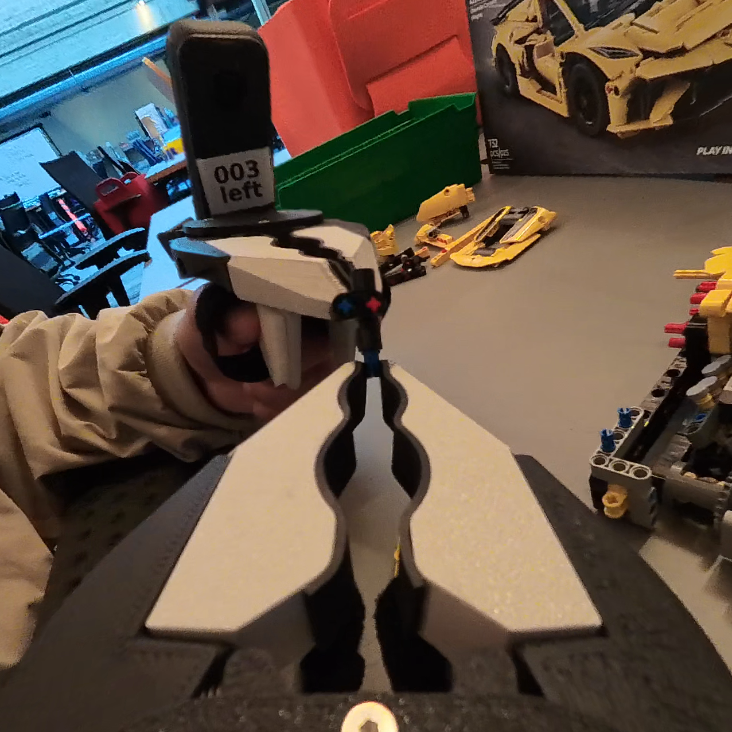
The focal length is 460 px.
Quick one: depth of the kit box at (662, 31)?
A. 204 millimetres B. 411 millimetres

B

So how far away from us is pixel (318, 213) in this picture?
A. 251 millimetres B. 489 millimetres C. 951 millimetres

A

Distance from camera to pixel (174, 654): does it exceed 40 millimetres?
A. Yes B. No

A

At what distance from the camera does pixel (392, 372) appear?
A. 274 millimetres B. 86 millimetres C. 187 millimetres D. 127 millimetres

D

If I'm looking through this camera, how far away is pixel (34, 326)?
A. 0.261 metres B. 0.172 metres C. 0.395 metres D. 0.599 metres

C

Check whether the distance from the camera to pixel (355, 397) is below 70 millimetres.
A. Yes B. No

B

